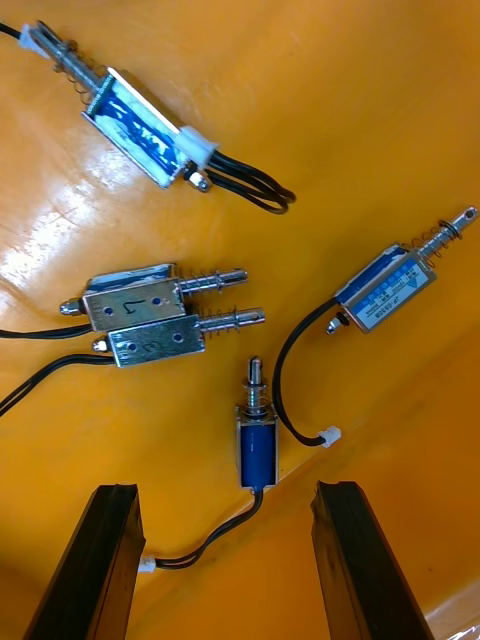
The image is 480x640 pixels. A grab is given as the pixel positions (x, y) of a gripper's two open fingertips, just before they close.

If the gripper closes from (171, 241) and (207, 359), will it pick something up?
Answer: Yes

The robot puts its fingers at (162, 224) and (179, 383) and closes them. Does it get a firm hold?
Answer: Yes

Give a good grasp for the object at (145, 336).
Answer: [[148, 235], [180, 374]]

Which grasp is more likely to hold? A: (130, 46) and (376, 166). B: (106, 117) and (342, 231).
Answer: B

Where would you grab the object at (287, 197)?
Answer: [[206, 221], [257, 128]]

